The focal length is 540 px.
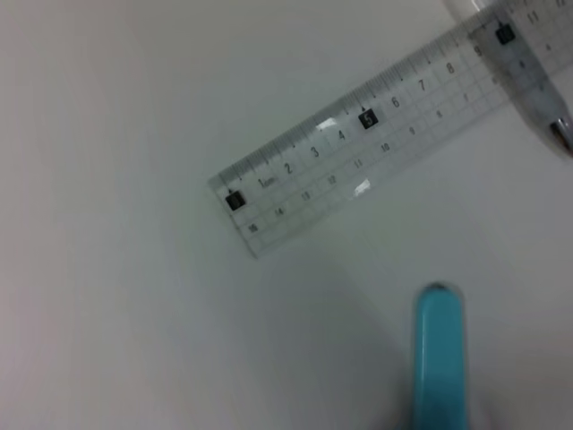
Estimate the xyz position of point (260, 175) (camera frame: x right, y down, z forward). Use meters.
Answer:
(-0.010, -0.013, 0.173)

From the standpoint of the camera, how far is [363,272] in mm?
179

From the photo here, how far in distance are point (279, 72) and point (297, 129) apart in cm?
1.9

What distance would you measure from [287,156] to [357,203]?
28mm

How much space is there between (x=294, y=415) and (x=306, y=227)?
0.062 m

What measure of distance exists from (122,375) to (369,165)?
10.3cm

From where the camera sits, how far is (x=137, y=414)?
17.3 centimetres

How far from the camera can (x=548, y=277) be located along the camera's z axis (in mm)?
186

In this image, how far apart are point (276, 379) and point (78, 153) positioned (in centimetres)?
9.5

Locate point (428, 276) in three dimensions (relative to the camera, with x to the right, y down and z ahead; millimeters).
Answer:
(45, 20, 181)

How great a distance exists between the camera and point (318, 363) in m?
0.178

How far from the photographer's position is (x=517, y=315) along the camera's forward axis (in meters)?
0.185

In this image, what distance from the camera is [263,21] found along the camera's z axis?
172 millimetres

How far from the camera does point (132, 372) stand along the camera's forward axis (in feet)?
0.564

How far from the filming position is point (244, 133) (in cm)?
17.3

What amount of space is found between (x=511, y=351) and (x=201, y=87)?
0.135 m

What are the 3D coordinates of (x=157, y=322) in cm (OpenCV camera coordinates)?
(-4.3, 3.4, 17.2)

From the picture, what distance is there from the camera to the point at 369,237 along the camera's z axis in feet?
0.586
